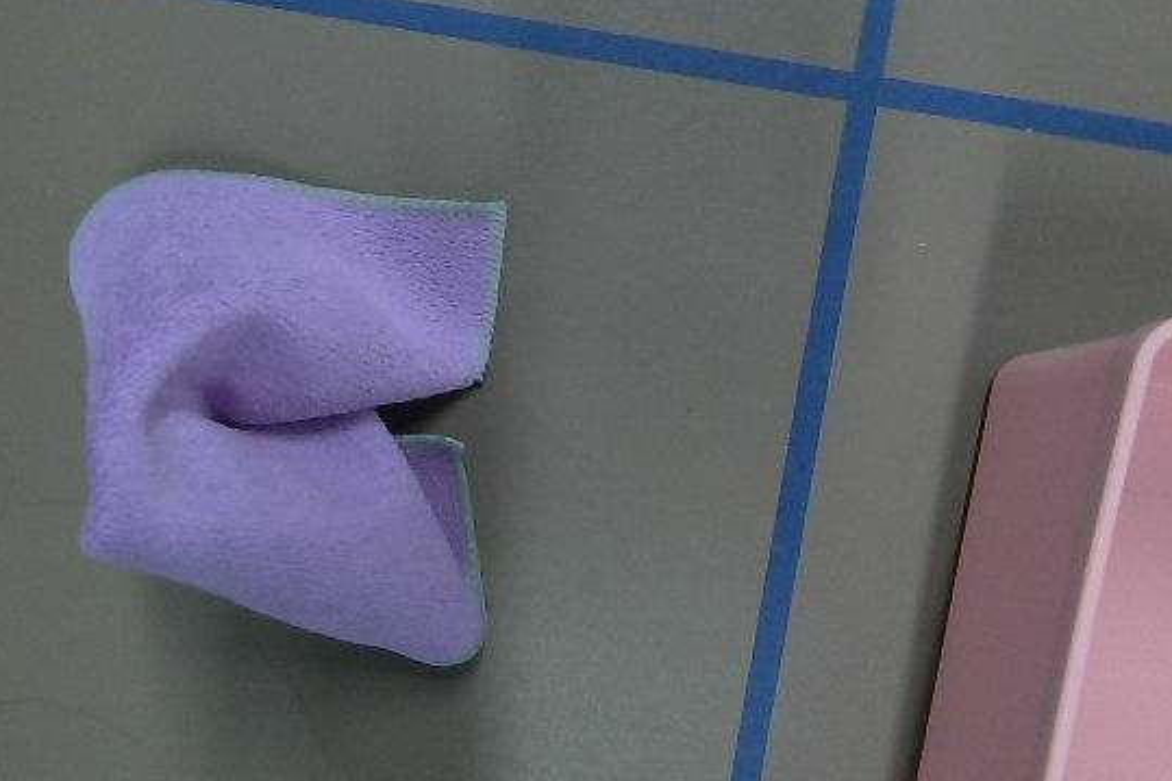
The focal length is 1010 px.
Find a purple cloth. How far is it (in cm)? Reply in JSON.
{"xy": [259, 310], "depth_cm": 27.7}
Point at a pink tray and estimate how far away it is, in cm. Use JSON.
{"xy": [1081, 764], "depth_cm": 34.3}
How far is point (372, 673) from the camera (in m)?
0.351
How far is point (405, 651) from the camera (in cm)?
32.2
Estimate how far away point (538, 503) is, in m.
0.349
